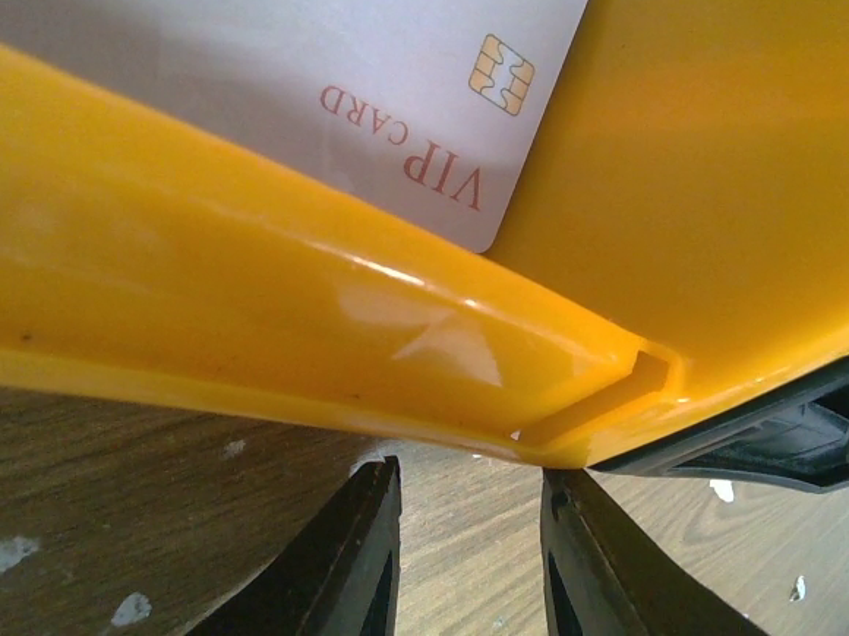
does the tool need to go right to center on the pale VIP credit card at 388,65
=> no
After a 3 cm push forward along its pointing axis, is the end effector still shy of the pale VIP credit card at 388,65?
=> no
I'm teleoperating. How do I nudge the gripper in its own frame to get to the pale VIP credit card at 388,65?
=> left 1.1 cm / up 6.6 cm / forward 1.2 cm
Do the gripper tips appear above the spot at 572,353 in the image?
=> no
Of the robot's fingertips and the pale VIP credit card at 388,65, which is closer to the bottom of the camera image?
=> the robot's fingertips
